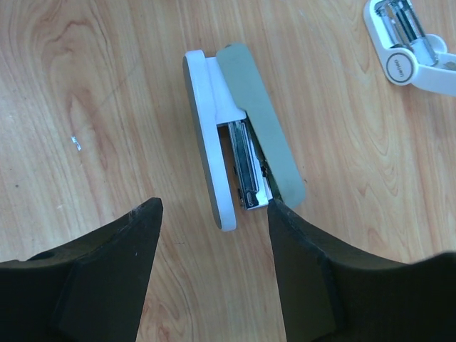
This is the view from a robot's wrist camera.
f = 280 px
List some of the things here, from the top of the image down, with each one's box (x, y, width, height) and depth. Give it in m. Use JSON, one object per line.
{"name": "white stapler", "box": [364, 0, 92, 96], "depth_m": 0.181}
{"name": "white stapler", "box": [183, 43, 122, 189], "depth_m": 0.155}

